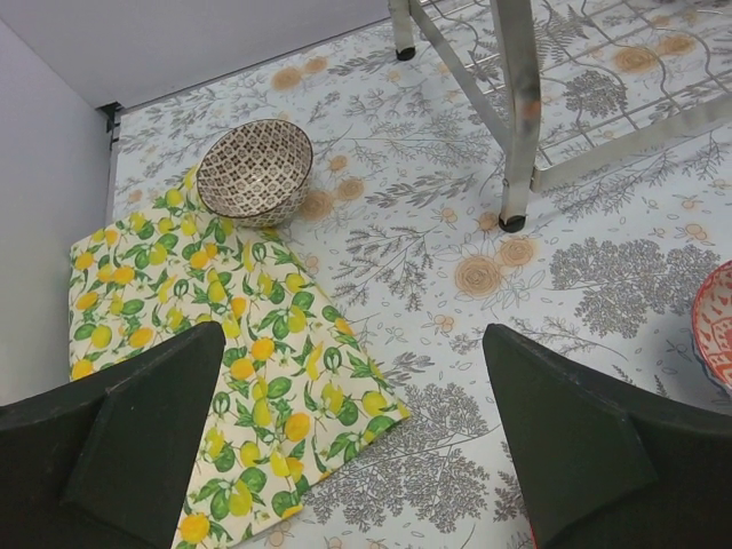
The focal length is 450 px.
in the frame, does the dark grey patterned bowl seen at x=253, y=174 sit left or right of the red diamond-patterned ceramic bowl seen at x=713, y=303? Answer: left
to bring the red diamond-patterned ceramic bowl seen at x=713, y=303 to the dark grey patterned bowl seen at x=253, y=174, closer to camera or farther from camera? Answer: farther
